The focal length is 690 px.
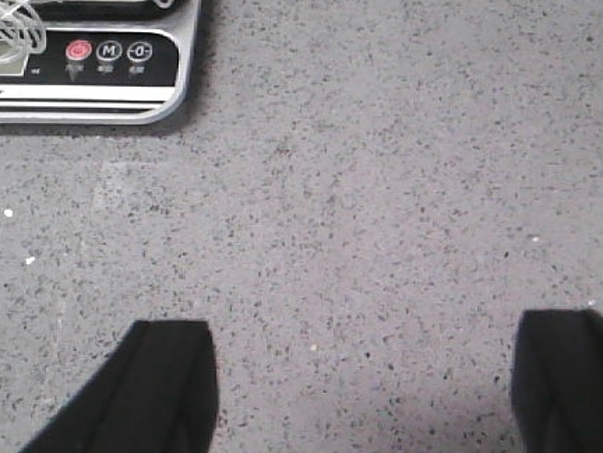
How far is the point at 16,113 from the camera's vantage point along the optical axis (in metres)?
0.324

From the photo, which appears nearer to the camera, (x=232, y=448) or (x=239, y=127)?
(x=232, y=448)

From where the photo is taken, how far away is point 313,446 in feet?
0.887

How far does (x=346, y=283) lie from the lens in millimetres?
297

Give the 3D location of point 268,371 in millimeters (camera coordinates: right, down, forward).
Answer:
(-13, 58, 284)

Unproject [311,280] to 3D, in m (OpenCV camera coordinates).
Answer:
(0.005, 0.023, 0.298)

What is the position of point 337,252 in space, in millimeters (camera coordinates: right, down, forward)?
(16, 11, 303)

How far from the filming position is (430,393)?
0.275m

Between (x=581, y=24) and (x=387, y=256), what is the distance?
6.67 inches

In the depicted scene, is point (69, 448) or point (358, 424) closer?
point (69, 448)

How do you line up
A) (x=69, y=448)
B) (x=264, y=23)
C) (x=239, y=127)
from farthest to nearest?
(x=264, y=23)
(x=239, y=127)
(x=69, y=448)

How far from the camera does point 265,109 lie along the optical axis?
0.338 meters

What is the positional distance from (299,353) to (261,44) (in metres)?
0.164

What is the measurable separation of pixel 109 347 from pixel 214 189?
0.081 m

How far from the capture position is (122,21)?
33.8 cm

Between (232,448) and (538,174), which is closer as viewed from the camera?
(232,448)

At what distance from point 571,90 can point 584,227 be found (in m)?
0.076

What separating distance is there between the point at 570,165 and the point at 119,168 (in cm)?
21.2

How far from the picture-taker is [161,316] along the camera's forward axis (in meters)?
0.298

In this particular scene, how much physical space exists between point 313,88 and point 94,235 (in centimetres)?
12.5

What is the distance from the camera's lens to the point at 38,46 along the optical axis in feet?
1.100

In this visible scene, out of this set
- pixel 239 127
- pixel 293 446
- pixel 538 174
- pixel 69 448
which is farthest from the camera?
pixel 239 127

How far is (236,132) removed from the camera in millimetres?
333
